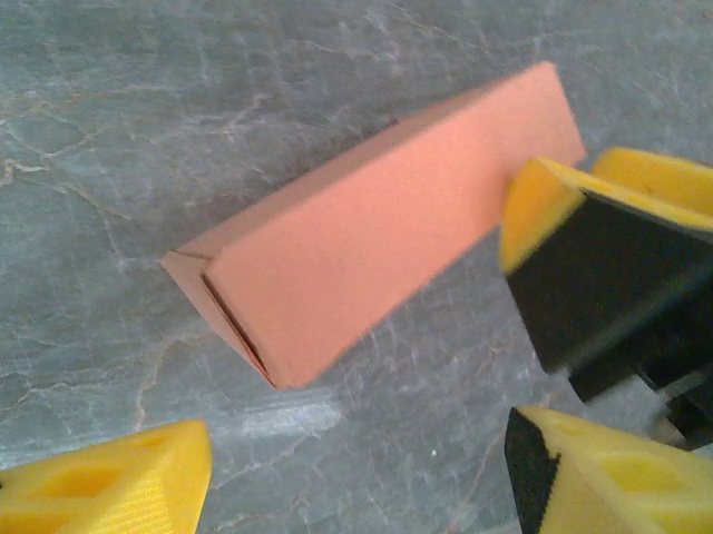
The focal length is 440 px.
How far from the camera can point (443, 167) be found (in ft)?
0.462

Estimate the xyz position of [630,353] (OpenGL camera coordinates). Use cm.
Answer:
(7.7, -2.3, -11.9)

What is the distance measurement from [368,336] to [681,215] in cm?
17.1

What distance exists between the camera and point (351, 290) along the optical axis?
0.409ft

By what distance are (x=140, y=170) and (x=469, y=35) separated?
21.3 centimetres

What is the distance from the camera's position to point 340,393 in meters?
0.253

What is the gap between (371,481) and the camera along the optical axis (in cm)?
27.1

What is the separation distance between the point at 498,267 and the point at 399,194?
0.648 feet

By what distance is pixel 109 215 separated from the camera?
0.612 feet

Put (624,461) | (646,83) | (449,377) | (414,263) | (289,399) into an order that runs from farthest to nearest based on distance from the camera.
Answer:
(646,83) → (449,377) → (289,399) → (414,263) → (624,461)

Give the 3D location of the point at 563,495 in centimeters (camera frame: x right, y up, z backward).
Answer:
(3.3, -3.6, -6.8)

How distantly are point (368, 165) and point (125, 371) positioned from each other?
5.81 inches

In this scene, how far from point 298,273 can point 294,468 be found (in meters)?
0.169

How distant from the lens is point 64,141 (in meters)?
0.176

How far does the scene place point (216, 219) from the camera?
20.9 cm

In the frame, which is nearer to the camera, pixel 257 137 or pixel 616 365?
pixel 616 365

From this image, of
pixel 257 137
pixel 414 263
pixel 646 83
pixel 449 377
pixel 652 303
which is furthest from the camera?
pixel 646 83

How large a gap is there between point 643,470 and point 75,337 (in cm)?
20.1

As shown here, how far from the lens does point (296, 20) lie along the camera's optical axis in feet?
0.716

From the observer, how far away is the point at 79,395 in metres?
0.188

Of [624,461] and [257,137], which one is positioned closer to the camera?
[624,461]

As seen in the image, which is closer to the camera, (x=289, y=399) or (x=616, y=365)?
(x=616, y=365)

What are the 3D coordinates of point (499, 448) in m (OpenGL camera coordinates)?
(0.112, -0.136, -0.328)
